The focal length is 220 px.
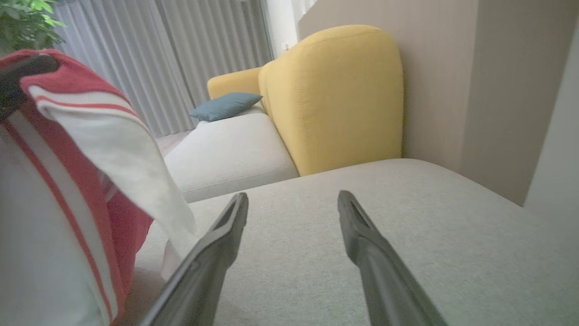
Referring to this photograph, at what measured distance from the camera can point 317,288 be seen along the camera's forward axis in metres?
0.255

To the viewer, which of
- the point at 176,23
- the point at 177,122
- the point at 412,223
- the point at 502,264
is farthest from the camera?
the point at 177,122

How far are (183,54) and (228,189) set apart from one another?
3523 millimetres

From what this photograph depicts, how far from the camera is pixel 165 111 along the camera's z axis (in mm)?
3543

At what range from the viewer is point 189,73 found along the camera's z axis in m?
3.403

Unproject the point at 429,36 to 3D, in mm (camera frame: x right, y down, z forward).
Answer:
(315, -324, 486)

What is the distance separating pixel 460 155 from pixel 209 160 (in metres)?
0.729

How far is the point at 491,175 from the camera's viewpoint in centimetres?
52.5

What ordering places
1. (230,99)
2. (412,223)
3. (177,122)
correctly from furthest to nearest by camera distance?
(177,122), (230,99), (412,223)

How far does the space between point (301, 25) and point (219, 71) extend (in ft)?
7.781

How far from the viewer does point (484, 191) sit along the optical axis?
1.194 ft

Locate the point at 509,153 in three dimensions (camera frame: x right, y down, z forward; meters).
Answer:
(0.520, -0.065, 0.508)

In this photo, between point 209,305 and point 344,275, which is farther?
point 344,275

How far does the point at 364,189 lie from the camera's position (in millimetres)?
423

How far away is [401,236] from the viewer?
0.302 meters

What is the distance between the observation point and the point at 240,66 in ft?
11.397

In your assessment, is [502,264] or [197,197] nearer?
[502,264]

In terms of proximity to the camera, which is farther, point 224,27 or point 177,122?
point 177,122

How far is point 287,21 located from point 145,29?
97.68 inches

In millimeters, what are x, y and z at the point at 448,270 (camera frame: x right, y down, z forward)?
(180, 102, 247)

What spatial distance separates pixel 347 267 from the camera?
27.2 cm

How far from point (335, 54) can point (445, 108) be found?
0.283 m

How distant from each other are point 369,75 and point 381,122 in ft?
0.422
